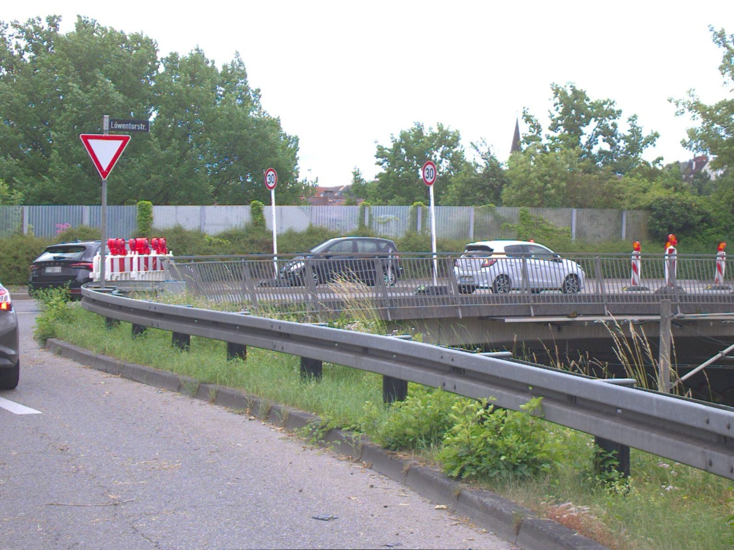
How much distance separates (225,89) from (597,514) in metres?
67.5

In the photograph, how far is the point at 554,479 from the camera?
8.99 m

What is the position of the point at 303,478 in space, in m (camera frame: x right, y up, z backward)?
(-0.42, -1.32, -10.30)

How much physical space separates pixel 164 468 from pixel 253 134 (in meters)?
61.9

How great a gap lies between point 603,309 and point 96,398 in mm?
24282

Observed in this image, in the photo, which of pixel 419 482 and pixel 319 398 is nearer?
pixel 419 482

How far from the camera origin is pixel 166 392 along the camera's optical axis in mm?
15709

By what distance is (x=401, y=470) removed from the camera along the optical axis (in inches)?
400

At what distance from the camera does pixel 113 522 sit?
868 centimetres

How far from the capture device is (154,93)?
7388cm

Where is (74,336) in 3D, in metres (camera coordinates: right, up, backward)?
(-3.97, -0.83, -21.30)

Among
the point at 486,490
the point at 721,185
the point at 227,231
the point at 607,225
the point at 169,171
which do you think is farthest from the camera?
the point at 169,171

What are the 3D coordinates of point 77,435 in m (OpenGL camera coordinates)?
(-2.31, -1.27, -12.56)

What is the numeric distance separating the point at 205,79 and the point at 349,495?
2749 inches

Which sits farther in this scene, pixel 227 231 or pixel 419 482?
pixel 227 231

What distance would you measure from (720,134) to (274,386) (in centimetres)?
4907

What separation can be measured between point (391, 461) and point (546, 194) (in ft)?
158

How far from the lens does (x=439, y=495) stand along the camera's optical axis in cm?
938

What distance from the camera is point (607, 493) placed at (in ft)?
29.2

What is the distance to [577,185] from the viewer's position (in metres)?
57.4

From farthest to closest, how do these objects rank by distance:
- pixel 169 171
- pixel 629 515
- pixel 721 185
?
pixel 169 171 > pixel 721 185 > pixel 629 515

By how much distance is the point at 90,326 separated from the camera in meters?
21.6

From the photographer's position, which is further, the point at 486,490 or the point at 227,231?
the point at 227,231
